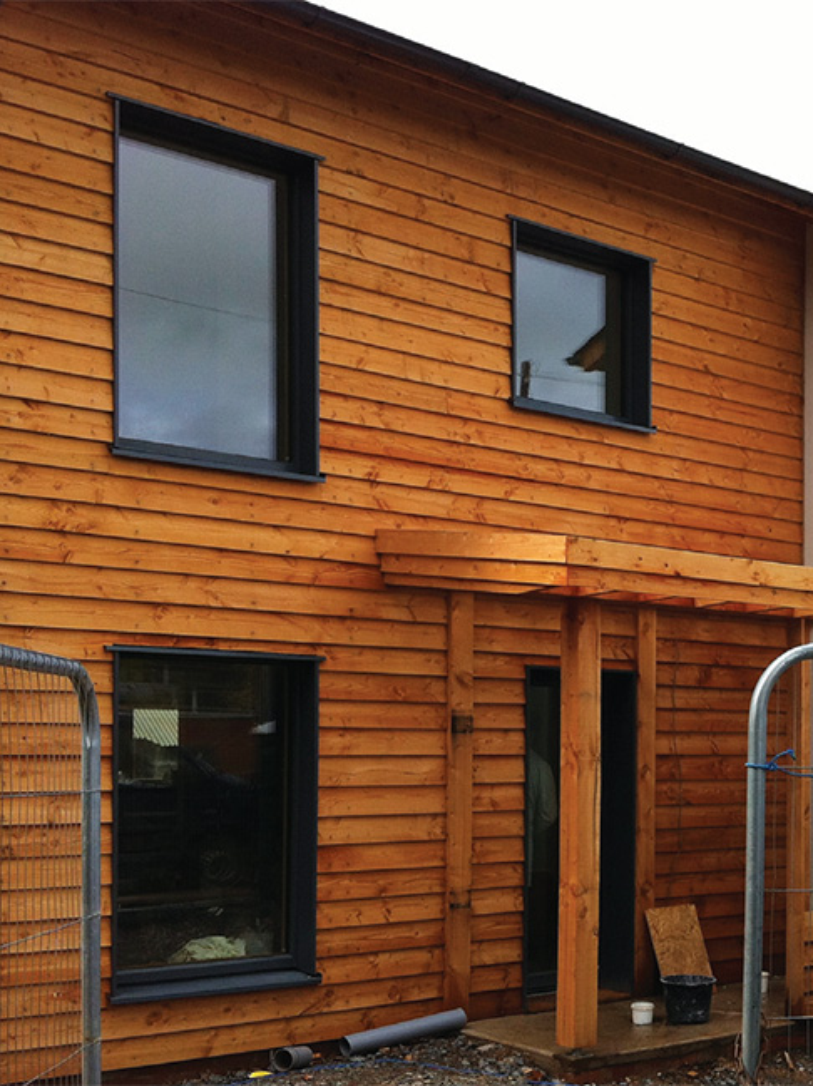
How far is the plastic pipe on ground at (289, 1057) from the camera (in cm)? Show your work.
Opposite edges: (270, 1062), (313, 1054)
Actual span ≈ 25.1 cm
Apparent span = √((313 - 270)² + (1062 - 1054)²) = 44 px
Focal length ≈ 1550 px
Depth = focal length · actual span / apparent span = 1550 · 25.1 / 44 = 884.2 cm
